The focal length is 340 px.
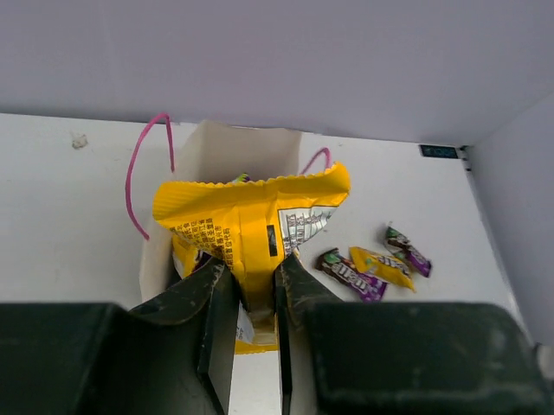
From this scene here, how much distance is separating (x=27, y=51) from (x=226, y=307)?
576 millimetres

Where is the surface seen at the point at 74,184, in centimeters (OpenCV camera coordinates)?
(-32.8, -4.4, 56.6)

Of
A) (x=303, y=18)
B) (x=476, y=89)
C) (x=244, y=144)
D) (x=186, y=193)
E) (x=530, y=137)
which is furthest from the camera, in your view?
(x=530, y=137)

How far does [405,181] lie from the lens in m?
0.744

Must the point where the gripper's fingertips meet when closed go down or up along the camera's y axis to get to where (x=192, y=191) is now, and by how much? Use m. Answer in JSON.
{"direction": "up", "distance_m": 0.023}

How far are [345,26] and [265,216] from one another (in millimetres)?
485

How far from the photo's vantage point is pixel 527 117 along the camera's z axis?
2.342ft

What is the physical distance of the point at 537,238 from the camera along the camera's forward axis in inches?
27.10

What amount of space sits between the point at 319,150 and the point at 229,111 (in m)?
0.203

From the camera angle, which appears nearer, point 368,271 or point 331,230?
point 368,271

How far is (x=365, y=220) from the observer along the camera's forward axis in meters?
0.680

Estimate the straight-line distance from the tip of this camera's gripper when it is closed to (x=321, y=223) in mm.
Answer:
42

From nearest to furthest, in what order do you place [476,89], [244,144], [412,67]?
[244,144]
[412,67]
[476,89]

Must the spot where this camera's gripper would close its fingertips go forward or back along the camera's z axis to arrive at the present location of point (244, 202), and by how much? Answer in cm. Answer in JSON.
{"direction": "back", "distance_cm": 4.2}

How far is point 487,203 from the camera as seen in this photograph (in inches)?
31.47

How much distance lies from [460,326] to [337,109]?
68.2cm

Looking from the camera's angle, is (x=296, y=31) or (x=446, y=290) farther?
(x=446, y=290)

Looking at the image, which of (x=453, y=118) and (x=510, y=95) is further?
(x=453, y=118)

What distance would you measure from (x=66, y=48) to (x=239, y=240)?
0.535 m

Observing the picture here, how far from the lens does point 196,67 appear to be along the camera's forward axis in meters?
0.544

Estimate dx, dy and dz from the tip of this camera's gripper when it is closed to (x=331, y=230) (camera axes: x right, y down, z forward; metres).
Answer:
(0.123, 0.021, 0.503)

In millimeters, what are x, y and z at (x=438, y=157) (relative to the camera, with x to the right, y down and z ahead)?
(397, -125, 798)

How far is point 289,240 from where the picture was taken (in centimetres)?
11.5

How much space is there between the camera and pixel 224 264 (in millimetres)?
113

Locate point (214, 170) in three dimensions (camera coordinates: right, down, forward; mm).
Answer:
(-73, -52, 444)

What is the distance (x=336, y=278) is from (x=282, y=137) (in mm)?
313

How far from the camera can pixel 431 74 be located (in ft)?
1.965
